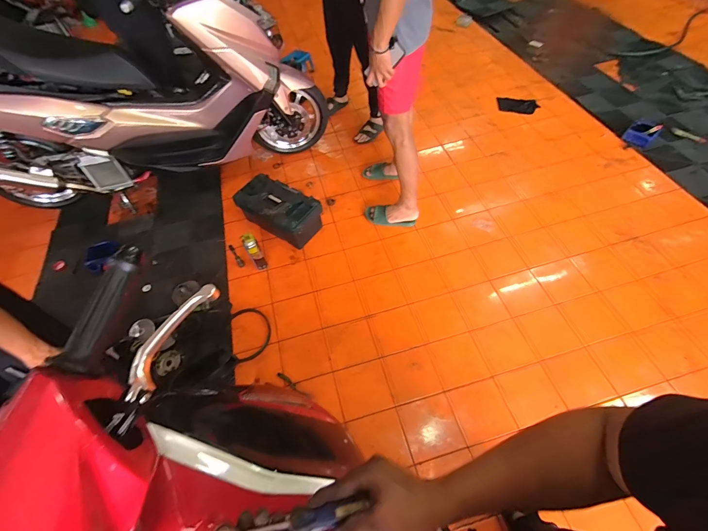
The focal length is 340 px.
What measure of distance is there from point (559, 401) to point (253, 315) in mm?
1315

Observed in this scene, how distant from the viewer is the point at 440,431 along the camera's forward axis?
121.9cm

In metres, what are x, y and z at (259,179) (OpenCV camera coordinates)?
(-0.540, -0.488, 1.926)

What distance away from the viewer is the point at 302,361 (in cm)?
143.8

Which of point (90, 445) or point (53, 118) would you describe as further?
point (53, 118)

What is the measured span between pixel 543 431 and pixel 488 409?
1.061 metres

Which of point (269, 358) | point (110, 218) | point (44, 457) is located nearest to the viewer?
point (44, 457)

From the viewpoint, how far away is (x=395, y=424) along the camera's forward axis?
4.215 ft

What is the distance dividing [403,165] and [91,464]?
1.546 meters

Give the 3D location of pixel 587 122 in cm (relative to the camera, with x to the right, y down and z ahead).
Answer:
(140.8, -86.3, 204.4)

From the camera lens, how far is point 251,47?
162.2 cm

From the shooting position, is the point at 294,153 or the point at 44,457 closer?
the point at 44,457

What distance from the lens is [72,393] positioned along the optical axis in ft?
0.976

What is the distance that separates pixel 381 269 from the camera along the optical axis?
166.7 centimetres

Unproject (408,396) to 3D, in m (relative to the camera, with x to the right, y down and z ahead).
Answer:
(0.215, 0.514, 1.330)

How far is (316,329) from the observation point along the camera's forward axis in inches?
58.99

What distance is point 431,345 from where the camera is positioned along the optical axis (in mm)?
1431

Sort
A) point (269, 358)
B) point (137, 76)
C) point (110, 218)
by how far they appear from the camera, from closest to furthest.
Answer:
point (269, 358) < point (137, 76) < point (110, 218)

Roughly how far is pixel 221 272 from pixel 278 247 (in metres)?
0.310

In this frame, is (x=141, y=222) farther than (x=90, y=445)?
Yes

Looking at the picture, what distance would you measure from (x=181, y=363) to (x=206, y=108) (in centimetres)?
127.7

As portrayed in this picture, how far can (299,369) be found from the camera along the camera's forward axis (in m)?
1.422

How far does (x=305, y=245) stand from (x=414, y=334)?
73.3cm
